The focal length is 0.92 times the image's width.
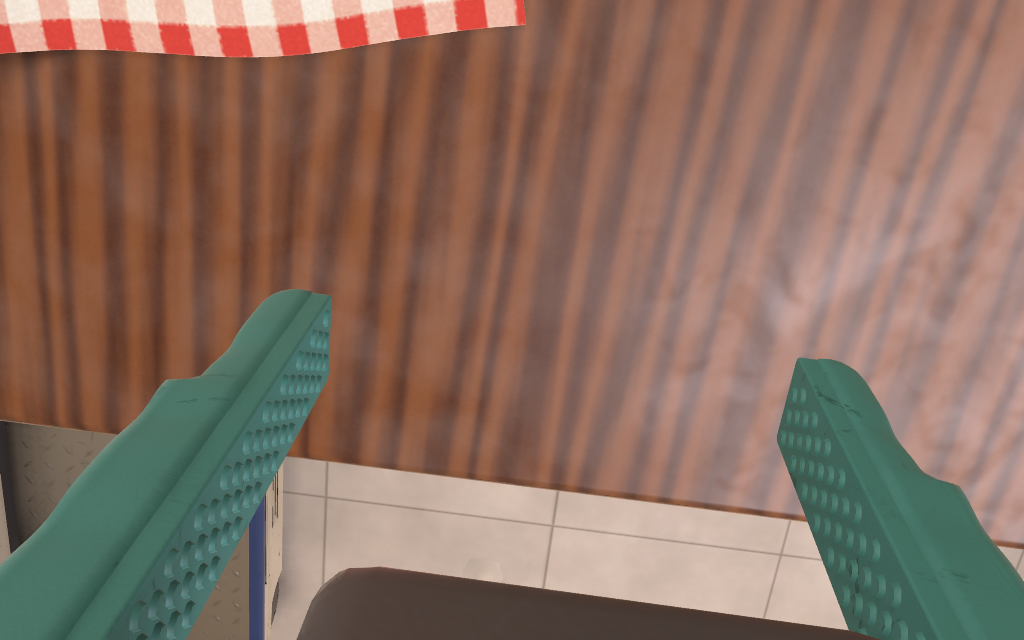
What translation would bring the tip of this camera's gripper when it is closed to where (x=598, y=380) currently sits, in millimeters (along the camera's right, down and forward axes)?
(39, 24, 345)

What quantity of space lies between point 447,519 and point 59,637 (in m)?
1.403

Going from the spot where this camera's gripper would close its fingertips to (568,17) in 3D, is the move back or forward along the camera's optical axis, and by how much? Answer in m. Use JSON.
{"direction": "forward", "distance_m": 0.272}

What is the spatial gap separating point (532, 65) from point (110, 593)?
39.0cm

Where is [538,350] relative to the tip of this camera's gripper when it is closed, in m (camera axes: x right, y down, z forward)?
(0.006, 0.008, 0.340)

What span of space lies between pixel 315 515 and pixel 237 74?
1108 millimetres

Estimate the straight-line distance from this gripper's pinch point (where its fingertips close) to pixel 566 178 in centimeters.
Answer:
31.3

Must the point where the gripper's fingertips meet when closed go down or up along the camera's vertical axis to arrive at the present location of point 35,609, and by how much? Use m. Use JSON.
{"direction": "down", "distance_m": 0.018}

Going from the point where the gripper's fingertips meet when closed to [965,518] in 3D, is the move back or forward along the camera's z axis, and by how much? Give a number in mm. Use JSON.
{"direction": "back", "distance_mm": 47}

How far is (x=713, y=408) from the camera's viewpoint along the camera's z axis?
20.30 inches

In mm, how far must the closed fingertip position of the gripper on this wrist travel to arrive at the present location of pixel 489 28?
312

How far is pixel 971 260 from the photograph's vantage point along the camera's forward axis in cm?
47.4

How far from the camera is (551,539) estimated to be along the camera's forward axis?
1.461m

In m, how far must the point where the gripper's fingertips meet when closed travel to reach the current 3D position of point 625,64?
0.310

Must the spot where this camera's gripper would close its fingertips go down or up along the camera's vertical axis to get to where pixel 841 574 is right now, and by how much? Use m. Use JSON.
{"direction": "down", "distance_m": 0.026}

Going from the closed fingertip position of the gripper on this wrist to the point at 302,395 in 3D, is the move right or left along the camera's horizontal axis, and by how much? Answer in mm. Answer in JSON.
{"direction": "left", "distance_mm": 42}

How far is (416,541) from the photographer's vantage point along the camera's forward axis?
4.849 feet

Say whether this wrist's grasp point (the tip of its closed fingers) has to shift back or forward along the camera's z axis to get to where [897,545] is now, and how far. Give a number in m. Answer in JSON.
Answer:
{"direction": "back", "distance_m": 0.054}

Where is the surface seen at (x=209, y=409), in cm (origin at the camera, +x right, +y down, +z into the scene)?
(-3.9, 1.2, 12.3)

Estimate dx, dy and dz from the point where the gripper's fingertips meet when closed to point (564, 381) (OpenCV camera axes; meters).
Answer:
(0.020, 0.025, 0.346)
